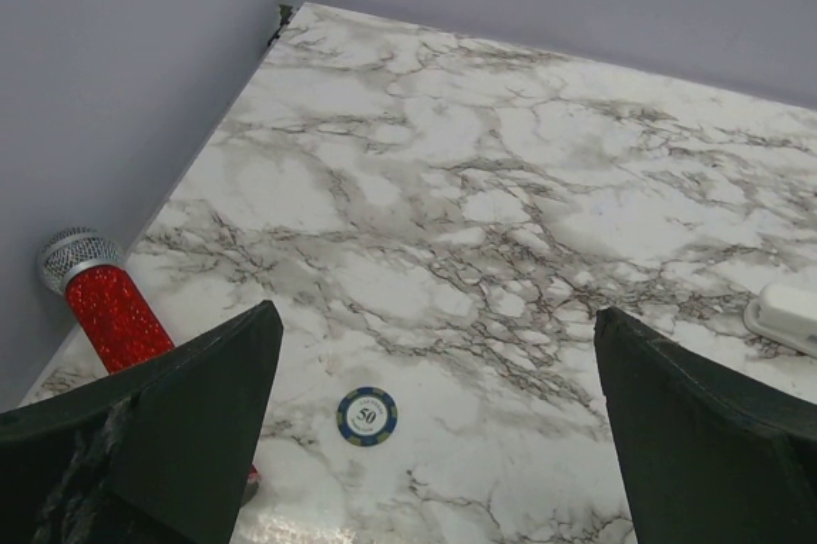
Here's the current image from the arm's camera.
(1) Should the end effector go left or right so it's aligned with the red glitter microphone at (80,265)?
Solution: left
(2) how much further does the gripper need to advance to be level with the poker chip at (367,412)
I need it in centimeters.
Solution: roughly 7.5 centimeters
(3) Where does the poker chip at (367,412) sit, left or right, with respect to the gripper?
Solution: left
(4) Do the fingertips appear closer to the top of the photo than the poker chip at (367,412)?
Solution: yes
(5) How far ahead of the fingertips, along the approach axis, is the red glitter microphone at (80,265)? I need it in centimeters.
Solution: roughly 14.8 centimeters
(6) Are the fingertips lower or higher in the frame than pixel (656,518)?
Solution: higher
